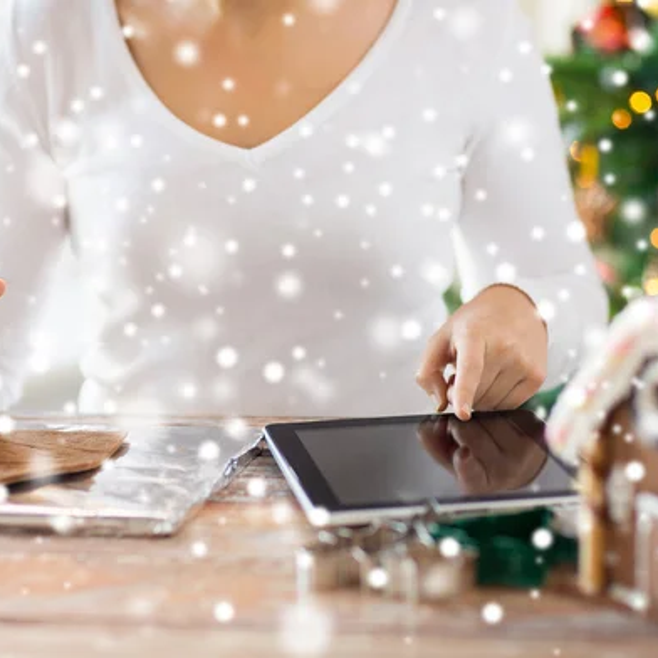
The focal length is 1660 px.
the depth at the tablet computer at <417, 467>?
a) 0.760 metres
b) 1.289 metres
b) 1.289 metres
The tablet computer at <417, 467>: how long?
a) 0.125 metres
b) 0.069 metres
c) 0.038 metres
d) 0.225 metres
d) 0.225 metres
